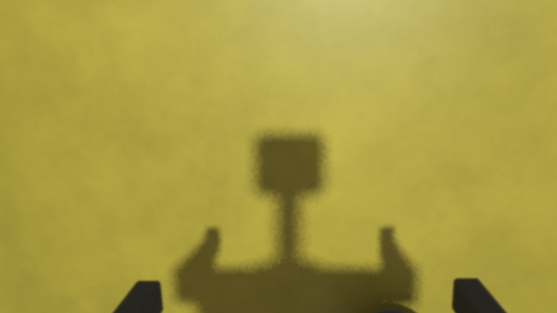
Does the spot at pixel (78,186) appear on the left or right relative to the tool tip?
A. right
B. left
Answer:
B
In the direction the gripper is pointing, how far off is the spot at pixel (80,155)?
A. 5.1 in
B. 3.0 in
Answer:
A
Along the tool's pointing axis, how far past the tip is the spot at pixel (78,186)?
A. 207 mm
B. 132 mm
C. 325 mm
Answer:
B
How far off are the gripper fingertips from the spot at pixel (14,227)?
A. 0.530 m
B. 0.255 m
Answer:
B
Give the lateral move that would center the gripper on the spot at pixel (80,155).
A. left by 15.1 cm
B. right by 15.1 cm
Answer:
A
